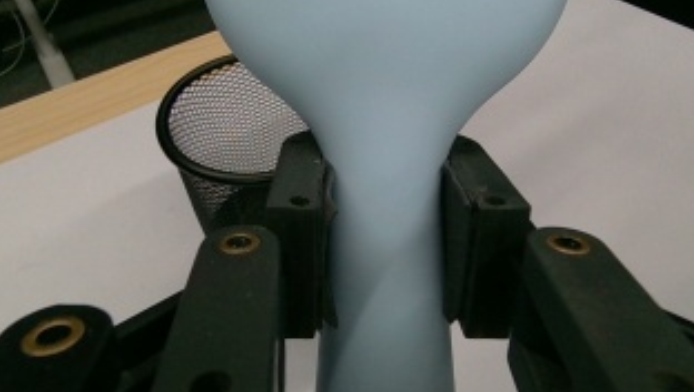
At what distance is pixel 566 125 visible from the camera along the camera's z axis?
35.7 centimetres

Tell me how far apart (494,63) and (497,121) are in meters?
0.290

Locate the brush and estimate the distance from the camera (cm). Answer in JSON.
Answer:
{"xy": [388, 72], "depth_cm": 8.2}

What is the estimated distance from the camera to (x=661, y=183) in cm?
32.0

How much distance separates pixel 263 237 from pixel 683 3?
83.2 centimetres

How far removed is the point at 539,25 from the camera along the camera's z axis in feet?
0.276

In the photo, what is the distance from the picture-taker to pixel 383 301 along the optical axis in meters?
0.087

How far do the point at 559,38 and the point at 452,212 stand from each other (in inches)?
16.36

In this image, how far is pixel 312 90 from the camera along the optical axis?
0.087m

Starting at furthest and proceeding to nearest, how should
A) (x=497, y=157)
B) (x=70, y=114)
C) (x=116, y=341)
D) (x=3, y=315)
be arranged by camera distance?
(x=70, y=114)
(x=497, y=157)
(x=3, y=315)
(x=116, y=341)

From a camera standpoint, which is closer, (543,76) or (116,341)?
(116,341)

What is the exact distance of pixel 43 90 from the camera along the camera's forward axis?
1.420 meters

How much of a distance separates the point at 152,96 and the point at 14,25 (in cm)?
167.3

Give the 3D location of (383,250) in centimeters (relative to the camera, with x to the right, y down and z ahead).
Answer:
(0.7, 1.0, 8.8)

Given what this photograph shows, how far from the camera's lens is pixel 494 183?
8.6cm

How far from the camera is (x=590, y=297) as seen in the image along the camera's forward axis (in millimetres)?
62

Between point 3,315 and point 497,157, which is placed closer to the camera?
point 3,315

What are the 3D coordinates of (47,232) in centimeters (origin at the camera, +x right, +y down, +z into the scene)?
(-18.1, 2.2, 29.2)
